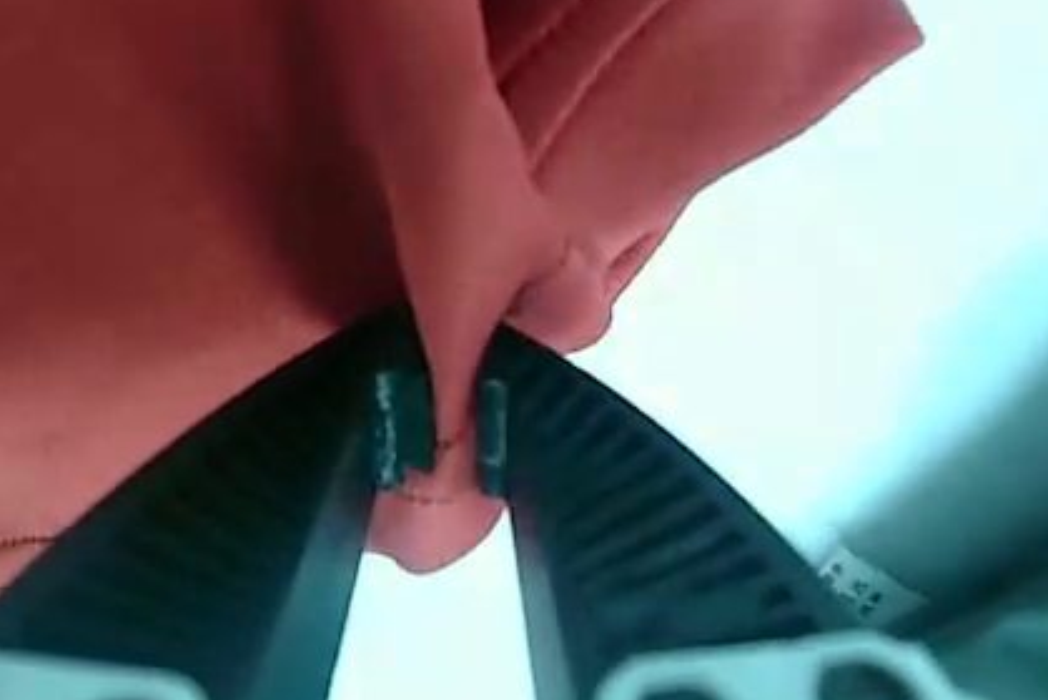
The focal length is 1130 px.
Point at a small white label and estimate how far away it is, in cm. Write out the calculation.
Pixel: (873, 593)
Edges: (823, 564), (906, 615)
Apparent size = sqrt((906 - 823)^2 + (615 - 564)^2) = 97 px
Real size ≈ 1.5 cm
Depth = focal length * real size / apparent size = 1130 * 1.5 / 97 = 17.5 cm
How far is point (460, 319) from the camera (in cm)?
12.7
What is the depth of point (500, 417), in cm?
12.0
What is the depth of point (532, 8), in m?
0.122
